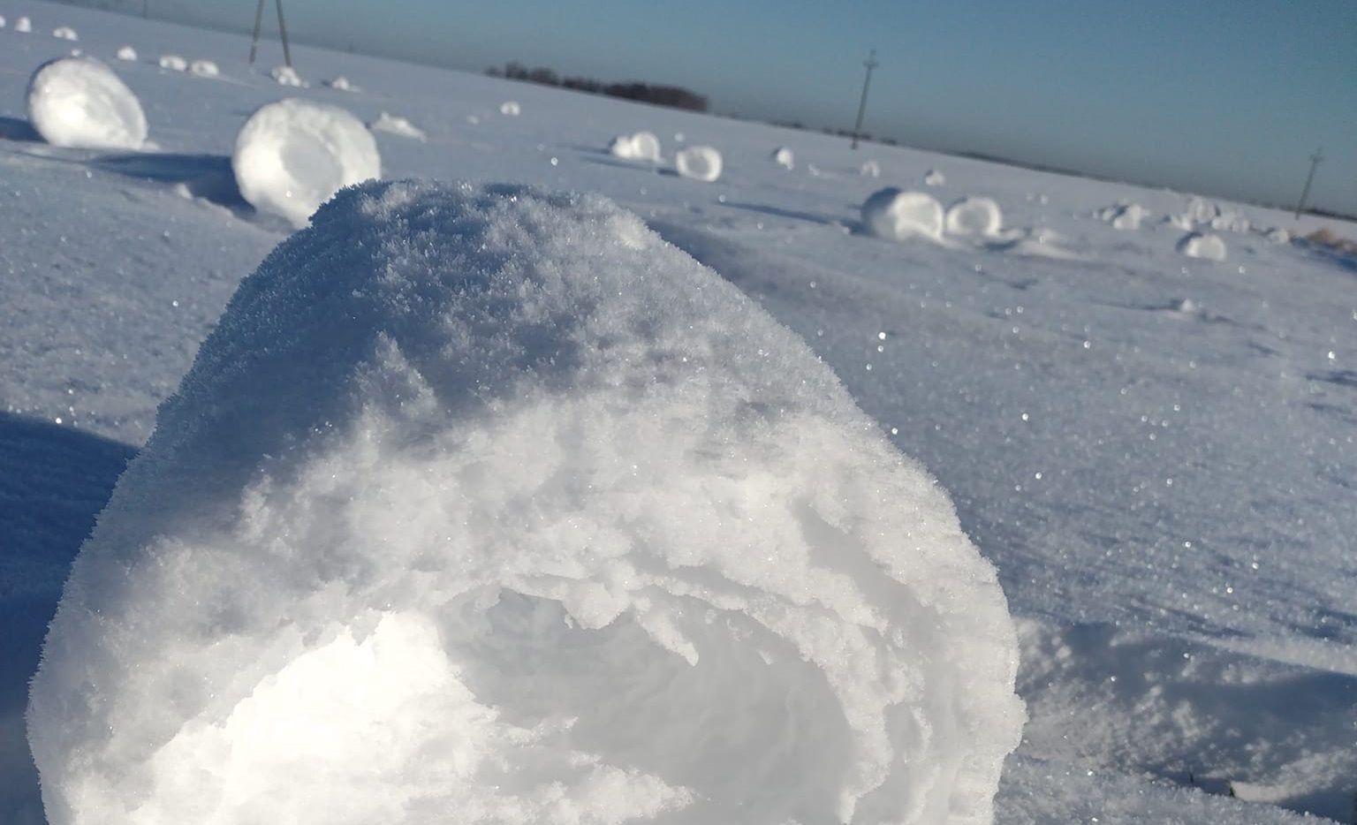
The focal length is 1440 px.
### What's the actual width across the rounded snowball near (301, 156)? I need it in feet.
1.2 feet

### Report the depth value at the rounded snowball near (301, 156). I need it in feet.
12.6 feet

